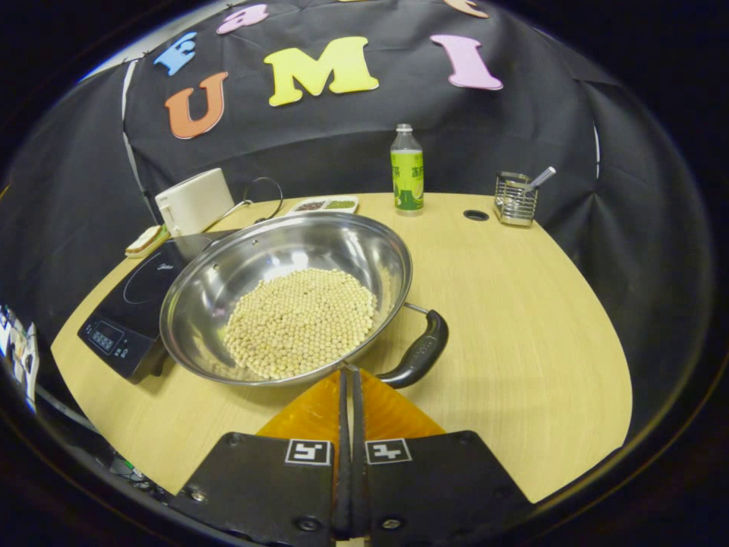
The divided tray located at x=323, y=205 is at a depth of 547 mm.
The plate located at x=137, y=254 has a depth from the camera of 477 mm.
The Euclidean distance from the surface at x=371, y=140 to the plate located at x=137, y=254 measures 799 mm.
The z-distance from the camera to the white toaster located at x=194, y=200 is 505 mm.
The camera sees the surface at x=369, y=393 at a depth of 112 mm.
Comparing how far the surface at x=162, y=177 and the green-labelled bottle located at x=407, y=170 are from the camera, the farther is the surface at x=162, y=177.
